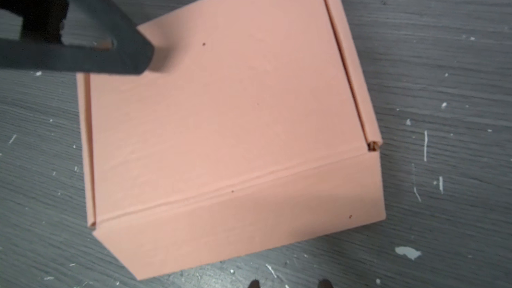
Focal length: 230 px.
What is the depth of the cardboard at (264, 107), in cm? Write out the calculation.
Actual size ≈ 14.5 cm
Edges: (83, 155), (364, 81)
Size in pixels = √((364 - 83)² + (155 - 81)²) = 291 px
Distance from the camera = focal length · actual size / size in pixels = 230 · 14.5 / 291 = 11.5 cm
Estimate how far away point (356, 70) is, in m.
0.10
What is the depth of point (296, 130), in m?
0.10
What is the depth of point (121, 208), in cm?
11.0
